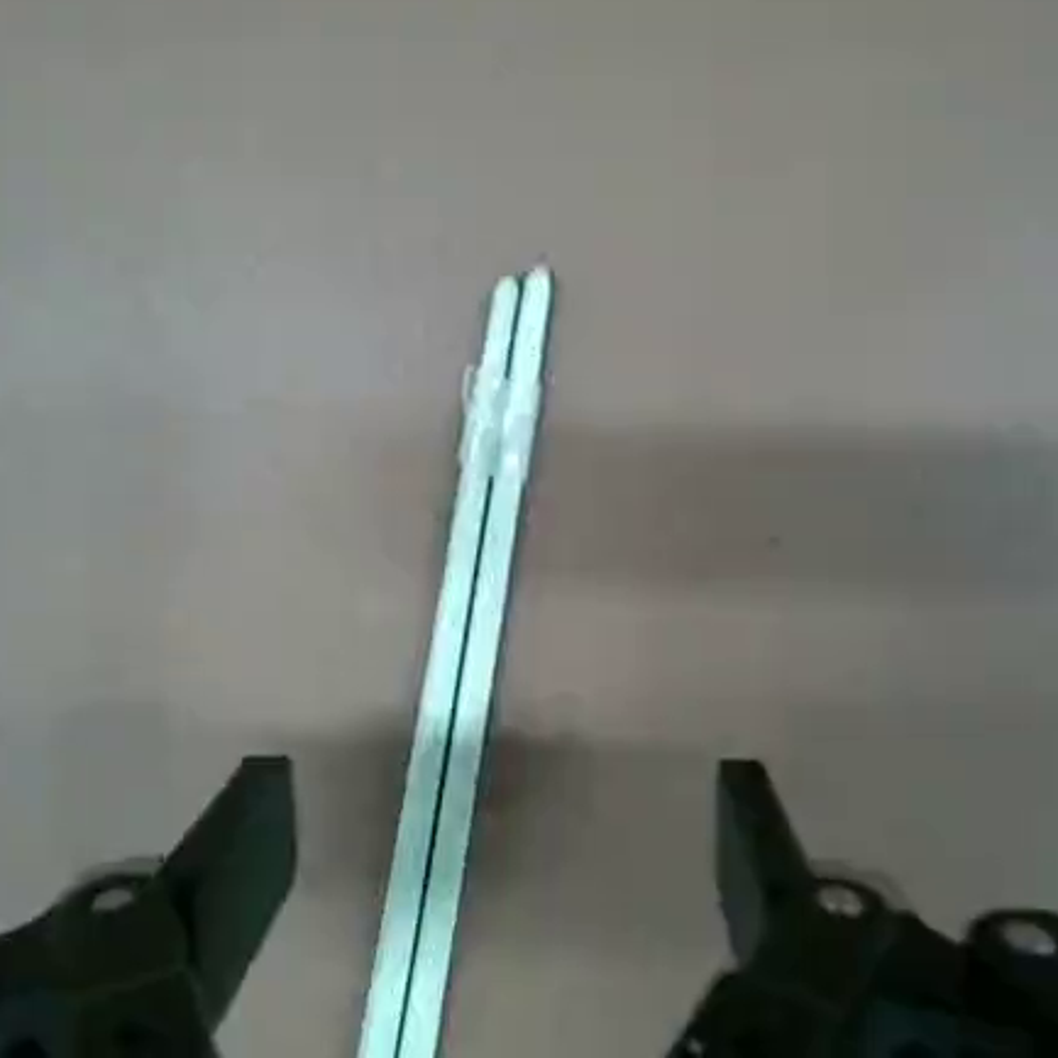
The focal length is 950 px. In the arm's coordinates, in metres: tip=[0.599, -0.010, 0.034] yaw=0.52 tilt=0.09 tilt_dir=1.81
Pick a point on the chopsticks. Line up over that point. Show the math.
Chopsticks: pixel (477, 592)
Going straight down, the gripper lands at: (516, 729)
Gap right in the picture ≈ -0.007 m
Gap up in the picture ≈ 0.028 m
Picture right, in the arm's axes = (cos(yaw), sin(yaw)) = (cos(0.52), sin(0.52)) = (0.868, 0.497)
Picture up, in the arm's axes = (-sin(yaw), cos(yaw)) = (-0.497, 0.868)
Move = gap right × picture right + gap up × picture up = -0.007 × (0.868, 0.497) + 0.028 × (-0.497, 0.868) = (-0.020, 0.021) m
Goal = tip + move = (0.599, -0.010) + (-0.020, 0.021) = (0.579, 0.011) m
Distance to move = √((-0.020)² + 0.021²) = 0.029 m
Lined up to begin with (within 0.02 m)? 0.029 ≥ 0.02, so no
